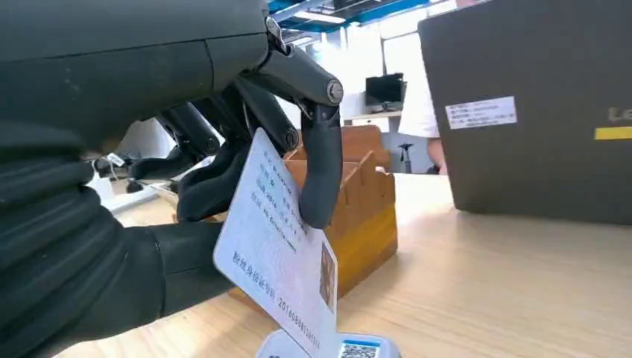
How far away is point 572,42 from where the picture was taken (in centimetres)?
25.2

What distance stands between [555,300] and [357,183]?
0.579ft

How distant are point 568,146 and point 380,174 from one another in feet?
0.59

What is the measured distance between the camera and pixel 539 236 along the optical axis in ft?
1.10

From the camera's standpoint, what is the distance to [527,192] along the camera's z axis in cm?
35.6

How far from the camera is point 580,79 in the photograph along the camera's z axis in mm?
264

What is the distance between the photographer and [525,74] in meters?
0.28

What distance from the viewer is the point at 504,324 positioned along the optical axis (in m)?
0.23

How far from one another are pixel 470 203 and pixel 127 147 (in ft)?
5.07

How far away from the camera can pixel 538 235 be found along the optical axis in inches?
13.29

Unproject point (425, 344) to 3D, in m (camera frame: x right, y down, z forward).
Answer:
(0.070, 0.110, 0.218)

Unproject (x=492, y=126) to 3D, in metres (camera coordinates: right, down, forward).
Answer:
(0.174, -0.060, 0.329)

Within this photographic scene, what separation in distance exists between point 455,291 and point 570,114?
189 mm

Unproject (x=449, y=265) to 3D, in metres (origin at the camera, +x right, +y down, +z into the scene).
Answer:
(0.122, 0.079, 0.308)

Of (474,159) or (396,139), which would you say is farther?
(396,139)

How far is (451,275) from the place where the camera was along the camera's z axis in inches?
11.54

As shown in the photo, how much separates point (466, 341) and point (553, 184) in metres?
0.21

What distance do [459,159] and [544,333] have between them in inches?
8.23

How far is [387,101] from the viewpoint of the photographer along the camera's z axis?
2823 millimetres

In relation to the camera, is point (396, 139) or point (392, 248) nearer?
point (392, 248)
